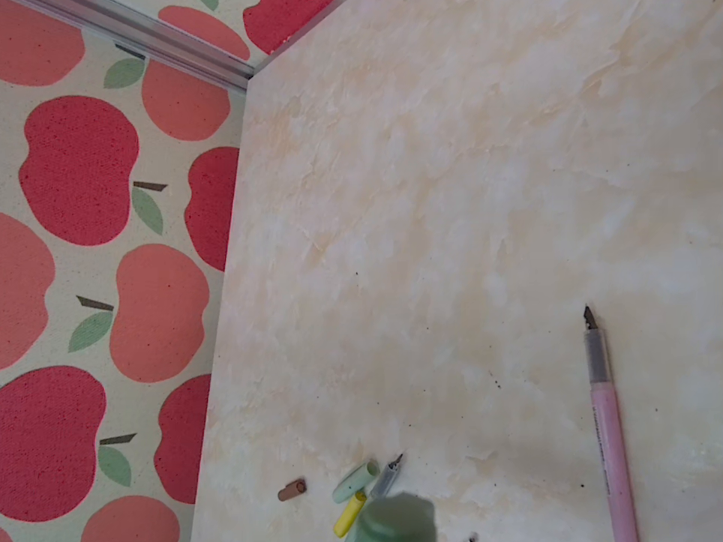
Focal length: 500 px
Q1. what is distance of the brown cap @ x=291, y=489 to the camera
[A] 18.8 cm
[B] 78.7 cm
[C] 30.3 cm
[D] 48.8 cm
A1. [D]

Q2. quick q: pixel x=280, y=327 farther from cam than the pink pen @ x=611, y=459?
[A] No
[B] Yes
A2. [B]

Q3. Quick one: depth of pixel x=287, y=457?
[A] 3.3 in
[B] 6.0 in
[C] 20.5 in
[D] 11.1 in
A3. [C]

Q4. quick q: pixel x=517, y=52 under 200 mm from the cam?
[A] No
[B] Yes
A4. [A]

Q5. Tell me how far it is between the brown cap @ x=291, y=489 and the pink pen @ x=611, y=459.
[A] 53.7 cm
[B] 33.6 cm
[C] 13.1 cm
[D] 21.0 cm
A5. [B]

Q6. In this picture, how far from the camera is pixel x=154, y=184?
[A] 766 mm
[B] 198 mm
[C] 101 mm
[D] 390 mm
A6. [A]

